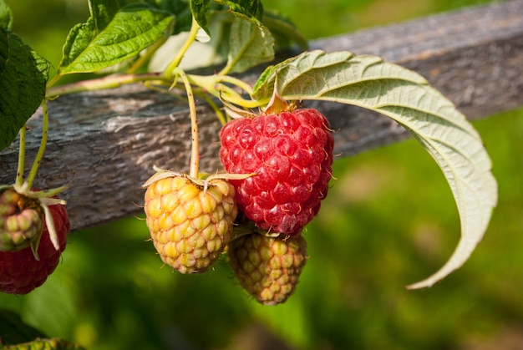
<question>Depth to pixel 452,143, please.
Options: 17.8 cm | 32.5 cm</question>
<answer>17.8 cm</answer>
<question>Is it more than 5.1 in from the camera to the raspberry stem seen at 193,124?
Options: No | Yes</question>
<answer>Yes</answer>
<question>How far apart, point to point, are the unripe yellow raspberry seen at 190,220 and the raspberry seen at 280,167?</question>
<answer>1.9 cm</answer>
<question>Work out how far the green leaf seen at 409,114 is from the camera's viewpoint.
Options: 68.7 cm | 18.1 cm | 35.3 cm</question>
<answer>18.1 cm</answer>
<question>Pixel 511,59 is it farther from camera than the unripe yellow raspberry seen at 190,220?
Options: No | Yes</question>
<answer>Yes</answer>
